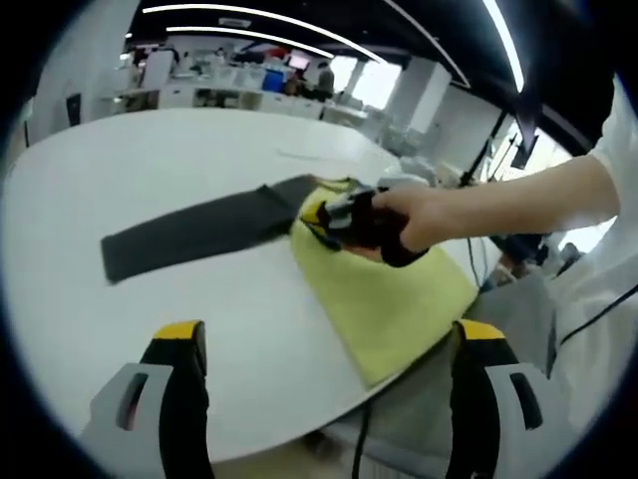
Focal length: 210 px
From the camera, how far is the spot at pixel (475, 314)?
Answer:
333 millimeters
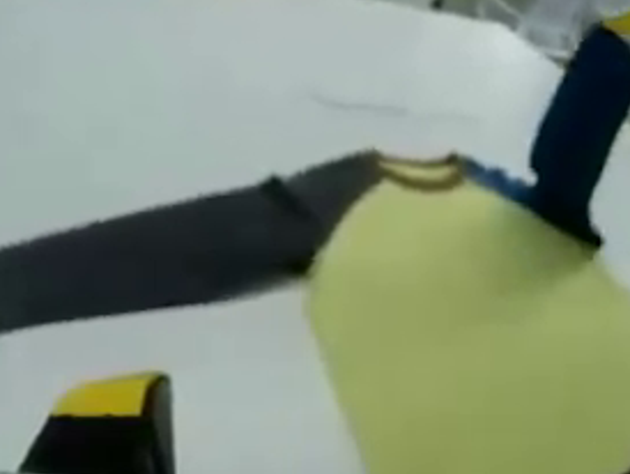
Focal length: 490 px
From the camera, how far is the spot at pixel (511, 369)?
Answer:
382 millimeters
